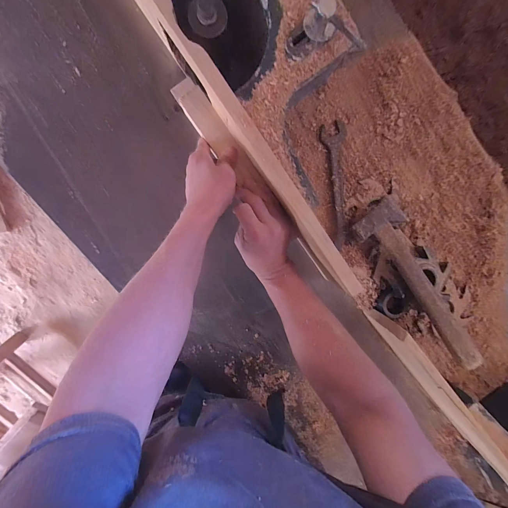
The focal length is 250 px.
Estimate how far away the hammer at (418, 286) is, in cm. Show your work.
Edge pixels: (379, 199), (471, 370)
Real span parallel to the image plane ≈ 32.7 cm
Span in the image = sqrt((471 - 379)^2 + (370 - 199)^2) = 194 px
Distance from the camera = focal length * real span / span in the image = 250 * 32.7 / 194 = 42.1 cm
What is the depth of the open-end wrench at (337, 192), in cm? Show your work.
Edge pixels: (337, 120), (336, 246)
Real span parallel to the image plane ≈ 22.1 cm
Span in the image = sqrt((337 - 336)^2 + (246 - 120)^2) = 126 px
Distance from the camera = focal length * real span / span in the image = 250 * 22.1 / 126 = 43.8 cm
